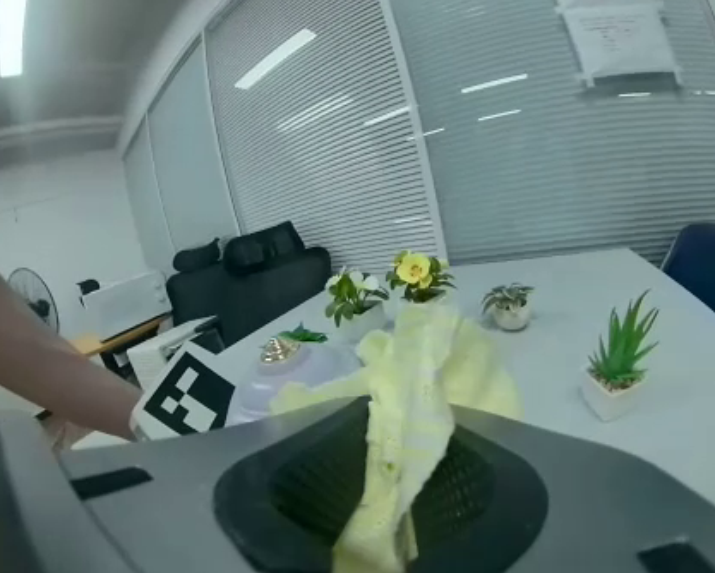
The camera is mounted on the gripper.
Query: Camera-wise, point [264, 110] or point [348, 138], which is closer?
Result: Point [348, 138].
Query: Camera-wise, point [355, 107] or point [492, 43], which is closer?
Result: Point [492, 43].
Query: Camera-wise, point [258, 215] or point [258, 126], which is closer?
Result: Point [258, 126].
